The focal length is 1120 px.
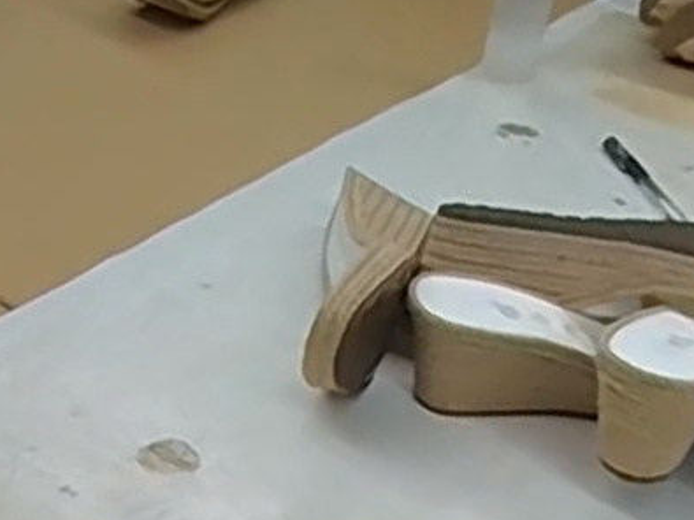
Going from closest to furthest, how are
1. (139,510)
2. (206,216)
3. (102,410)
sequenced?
(139,510) < (102,410) < (206,216)

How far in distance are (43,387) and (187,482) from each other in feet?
0.365

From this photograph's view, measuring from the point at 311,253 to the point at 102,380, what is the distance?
0.199 metres

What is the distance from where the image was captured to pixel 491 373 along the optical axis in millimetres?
606

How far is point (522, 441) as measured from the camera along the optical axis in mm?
620

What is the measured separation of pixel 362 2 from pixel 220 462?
0.771 metres

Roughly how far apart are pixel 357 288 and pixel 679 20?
2.017 feet

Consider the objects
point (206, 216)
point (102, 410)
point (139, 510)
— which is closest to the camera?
point (139, 510)

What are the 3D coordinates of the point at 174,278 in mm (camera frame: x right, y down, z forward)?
(-113, 12, 727)

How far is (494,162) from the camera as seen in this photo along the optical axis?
92.2cm

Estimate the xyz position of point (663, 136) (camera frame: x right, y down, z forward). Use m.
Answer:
(0.254, -0.099, 0.976)

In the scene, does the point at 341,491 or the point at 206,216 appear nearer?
the point at 341,491

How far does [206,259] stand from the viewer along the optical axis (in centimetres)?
75.3

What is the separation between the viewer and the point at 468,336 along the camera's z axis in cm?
59.3

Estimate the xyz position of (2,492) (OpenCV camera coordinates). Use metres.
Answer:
(-0.174, 0.118, 0.544)

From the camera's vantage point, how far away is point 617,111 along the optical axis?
102.0 centimetres

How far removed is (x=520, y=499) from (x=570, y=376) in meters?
0.073

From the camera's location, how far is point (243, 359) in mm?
661

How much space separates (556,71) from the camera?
109.1 centimetres

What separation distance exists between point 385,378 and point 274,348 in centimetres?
7.0

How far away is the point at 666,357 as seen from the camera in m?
0.534

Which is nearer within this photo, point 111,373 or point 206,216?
point 111,373

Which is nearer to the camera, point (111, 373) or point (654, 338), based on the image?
point (654, 338)
